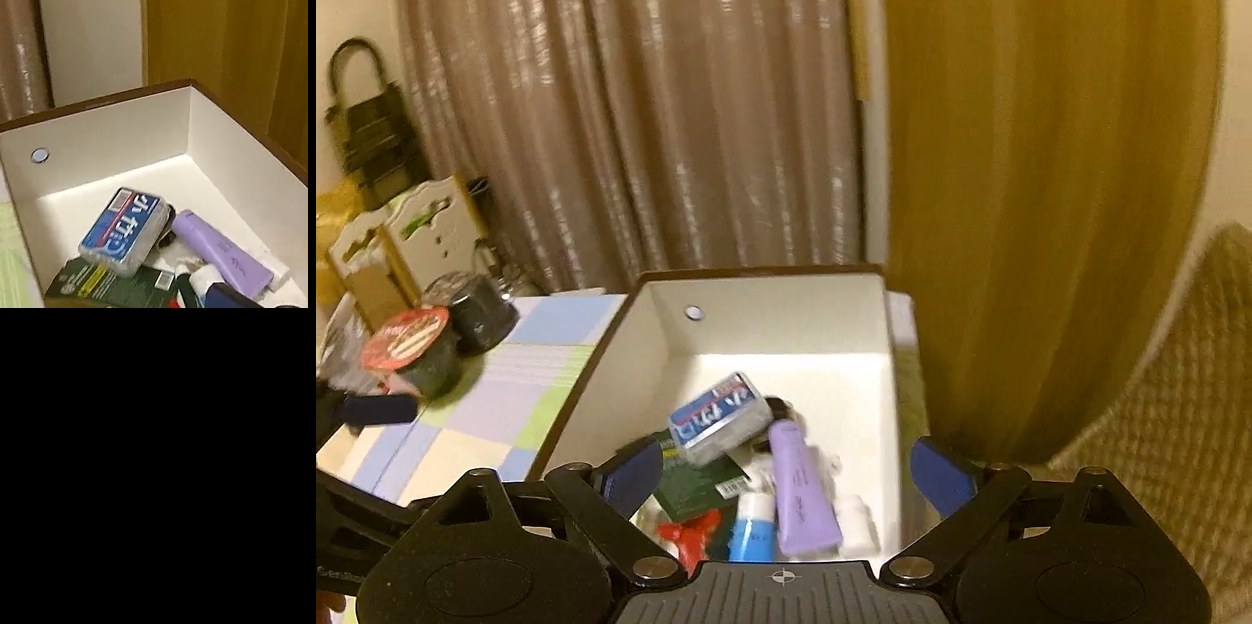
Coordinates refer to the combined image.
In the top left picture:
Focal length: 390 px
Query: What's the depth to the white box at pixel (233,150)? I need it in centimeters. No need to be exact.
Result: 43 centimeters
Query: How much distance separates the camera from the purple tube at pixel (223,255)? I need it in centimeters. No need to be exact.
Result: 35 centimeters
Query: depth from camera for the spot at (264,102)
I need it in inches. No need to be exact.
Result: 31 inches
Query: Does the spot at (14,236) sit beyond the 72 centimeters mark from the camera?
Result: no
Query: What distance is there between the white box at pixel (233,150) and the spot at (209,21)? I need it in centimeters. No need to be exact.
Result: 29 centimeters
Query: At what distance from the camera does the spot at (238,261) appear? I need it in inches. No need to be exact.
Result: 14 inches
